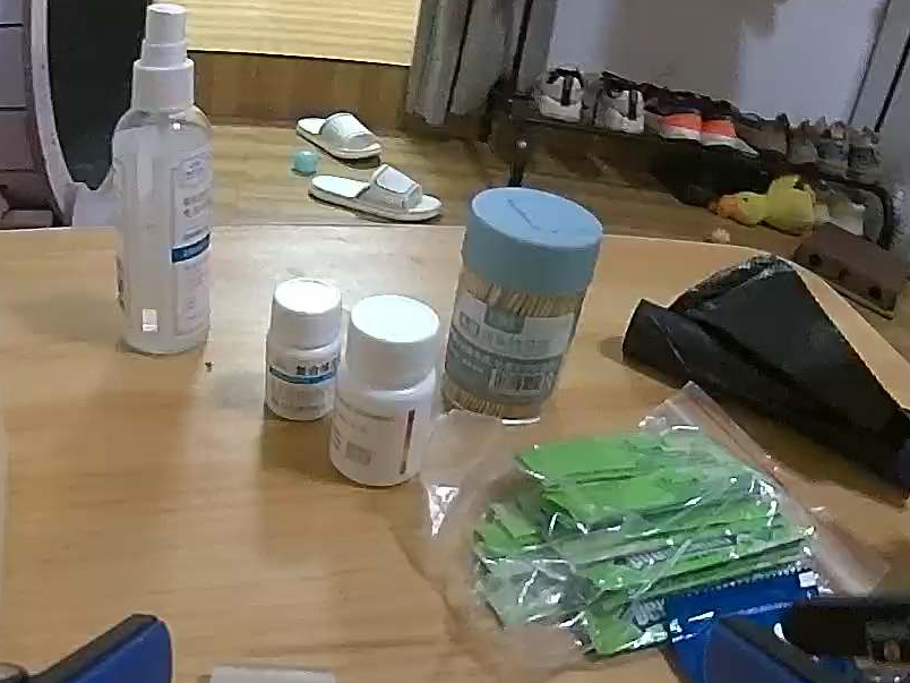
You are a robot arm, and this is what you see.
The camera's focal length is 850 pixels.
Suppose the toothpick jar slid a tiny bit right within the picture. Would its on-screen distance from the spray bottle at (162, 195) grow? Return JSON. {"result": "yes"}
Quick one: tapping the toothpick jar to move it nearer the spray bottle at (162, 195). right or left side, as seen in the image? Return JSON. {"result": "right"}
